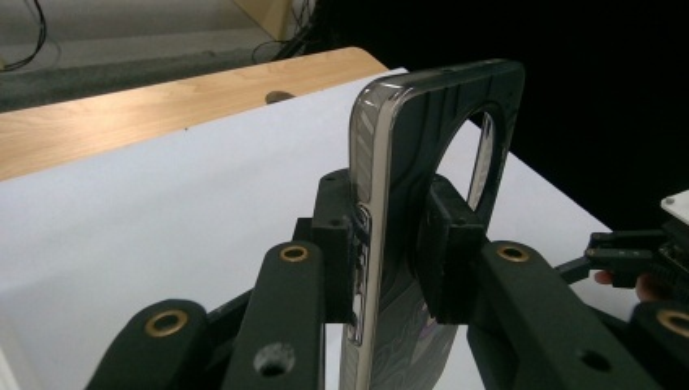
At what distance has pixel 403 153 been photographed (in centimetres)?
8.0

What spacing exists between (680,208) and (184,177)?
16.38 inches

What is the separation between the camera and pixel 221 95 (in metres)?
0.453

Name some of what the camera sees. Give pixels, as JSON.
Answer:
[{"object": "phone case", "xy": [434, 161]}]

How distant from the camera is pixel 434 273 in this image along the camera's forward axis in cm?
8.5

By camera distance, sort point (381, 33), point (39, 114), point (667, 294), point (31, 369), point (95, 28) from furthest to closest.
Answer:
point (95, 28) > point (381, 33) > point (39, 114) > point (667, 294) > point (31, 369)

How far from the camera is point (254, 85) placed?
48.7cm

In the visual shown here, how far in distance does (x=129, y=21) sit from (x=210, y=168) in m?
1.707

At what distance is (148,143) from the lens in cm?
34.0

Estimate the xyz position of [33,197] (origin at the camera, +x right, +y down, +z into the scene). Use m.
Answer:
(-0.243, 0.002, 0.274)

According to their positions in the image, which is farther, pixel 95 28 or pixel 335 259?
pixel 95 28

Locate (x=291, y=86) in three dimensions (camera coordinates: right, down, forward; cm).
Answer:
(-7.7, -15.7, 51.2)

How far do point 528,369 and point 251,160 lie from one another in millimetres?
346

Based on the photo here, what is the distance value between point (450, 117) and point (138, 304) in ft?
0.837

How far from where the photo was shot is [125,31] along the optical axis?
5.089 ft

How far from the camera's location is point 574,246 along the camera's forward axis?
1.453 ft

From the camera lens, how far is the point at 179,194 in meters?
0.316

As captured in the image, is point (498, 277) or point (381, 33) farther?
point (381, 33)
